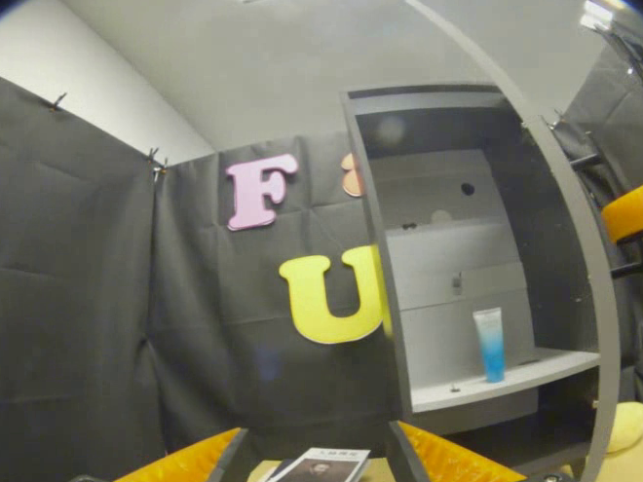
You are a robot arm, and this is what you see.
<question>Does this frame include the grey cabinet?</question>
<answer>Yes</answer>
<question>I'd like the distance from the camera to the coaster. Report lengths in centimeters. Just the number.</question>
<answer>Not found</answer>
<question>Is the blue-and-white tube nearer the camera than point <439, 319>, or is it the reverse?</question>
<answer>blue-and-white tube</answer>
